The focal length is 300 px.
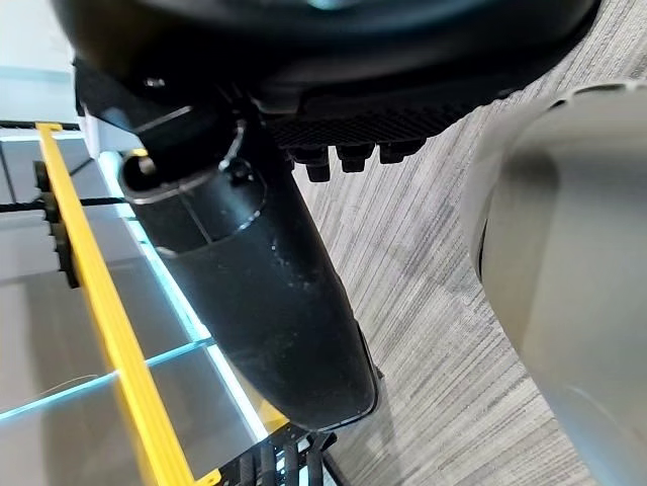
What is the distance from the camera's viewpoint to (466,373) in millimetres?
708

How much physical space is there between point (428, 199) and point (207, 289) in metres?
0.694

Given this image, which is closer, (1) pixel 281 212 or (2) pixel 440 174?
(1) pixel 281 212

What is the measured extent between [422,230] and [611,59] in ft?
1.340

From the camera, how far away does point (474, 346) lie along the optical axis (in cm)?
68.2

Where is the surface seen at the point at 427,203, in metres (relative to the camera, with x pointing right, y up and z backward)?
(0.240, 0.115, -0.696)

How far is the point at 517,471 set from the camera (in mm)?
669

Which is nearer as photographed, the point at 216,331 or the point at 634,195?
the point at 216,331

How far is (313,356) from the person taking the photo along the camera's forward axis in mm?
80

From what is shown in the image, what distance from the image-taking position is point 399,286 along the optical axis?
2.594 feet

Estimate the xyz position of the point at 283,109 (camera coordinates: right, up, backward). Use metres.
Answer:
(-0.007, 0.027, -0.057)

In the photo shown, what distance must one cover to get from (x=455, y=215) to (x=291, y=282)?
2.171 feet

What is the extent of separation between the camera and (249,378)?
8.2 centimetres

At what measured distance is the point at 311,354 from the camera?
0.079 m

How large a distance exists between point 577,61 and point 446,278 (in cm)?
43.9

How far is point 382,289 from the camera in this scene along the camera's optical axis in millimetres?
831

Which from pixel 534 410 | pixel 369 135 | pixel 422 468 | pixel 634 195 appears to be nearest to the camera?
pixel 369 135

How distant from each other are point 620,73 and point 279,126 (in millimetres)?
634

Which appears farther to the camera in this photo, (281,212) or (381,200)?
(381,200)

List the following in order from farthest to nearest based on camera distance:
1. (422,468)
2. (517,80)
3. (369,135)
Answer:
(422,468) > (369,135) > (517,80)

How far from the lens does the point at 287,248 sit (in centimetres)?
6.5

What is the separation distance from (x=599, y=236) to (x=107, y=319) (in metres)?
0.924

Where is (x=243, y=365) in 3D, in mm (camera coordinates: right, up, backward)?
(-20, -28, -78)
